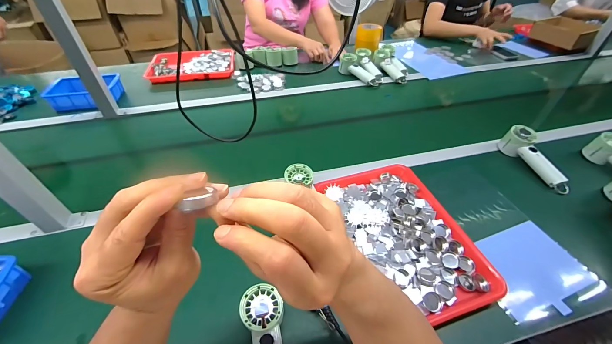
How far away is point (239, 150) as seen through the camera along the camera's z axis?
1.15 m

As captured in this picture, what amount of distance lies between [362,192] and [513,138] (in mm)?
455

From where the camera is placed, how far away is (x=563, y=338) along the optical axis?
46.0 centimetres

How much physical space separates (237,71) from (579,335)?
1238mm

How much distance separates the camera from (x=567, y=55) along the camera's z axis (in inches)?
52.59

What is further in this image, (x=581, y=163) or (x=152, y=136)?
(x=152, y=136)

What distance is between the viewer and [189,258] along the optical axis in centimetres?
21.1

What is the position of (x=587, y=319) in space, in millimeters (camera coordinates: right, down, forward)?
(488, 255, 467)

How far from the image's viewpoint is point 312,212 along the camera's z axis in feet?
0.58

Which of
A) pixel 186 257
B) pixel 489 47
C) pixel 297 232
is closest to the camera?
pixel 297 232

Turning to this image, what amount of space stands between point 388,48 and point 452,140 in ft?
1.89

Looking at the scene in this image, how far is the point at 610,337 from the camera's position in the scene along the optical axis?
448 millimetres

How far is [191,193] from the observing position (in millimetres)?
191

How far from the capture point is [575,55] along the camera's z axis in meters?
1.32

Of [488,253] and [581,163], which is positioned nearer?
[488,253]

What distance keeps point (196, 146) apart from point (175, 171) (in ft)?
0.43

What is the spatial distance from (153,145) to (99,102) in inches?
8.63

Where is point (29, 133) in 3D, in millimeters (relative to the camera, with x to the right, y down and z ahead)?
(-849, -117, 828)

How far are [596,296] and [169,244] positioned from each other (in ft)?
2.31

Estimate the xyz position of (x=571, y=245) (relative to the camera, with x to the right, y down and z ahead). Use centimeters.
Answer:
(59.1, 16.4, 60.1)

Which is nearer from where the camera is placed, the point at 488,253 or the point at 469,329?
the point at 469,329

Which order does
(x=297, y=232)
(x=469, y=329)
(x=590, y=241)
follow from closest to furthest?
(x=297, y=232), (x=469, y=329), (x=590, y=241)

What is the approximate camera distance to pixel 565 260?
52.6 centimetres
